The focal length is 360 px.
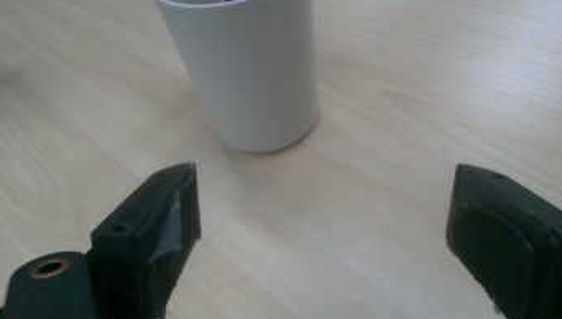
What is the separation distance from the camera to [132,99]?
27.9 cm

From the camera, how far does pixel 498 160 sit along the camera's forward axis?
0.191 meters

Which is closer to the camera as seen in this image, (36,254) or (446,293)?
(446,293)

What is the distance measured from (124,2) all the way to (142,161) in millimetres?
251

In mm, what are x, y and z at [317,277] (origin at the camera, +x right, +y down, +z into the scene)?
(17, 55, 168)

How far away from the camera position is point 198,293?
17.3 cm

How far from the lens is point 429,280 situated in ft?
0.518

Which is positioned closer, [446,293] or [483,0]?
[446,293]

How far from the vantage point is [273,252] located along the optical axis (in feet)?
0.590

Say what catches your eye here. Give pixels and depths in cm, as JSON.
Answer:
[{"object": "cup", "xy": [247, 61], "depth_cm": 16.5}]

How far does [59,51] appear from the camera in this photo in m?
0.347

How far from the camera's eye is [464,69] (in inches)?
9.43

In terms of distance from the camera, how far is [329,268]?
0.170 m

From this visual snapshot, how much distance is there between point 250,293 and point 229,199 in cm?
5.6

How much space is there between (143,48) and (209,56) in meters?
0.191

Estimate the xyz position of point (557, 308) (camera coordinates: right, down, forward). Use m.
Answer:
(0.052, 0.028, 0.065)

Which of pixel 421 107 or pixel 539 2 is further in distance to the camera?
pixel 539 2

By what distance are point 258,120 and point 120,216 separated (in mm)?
131
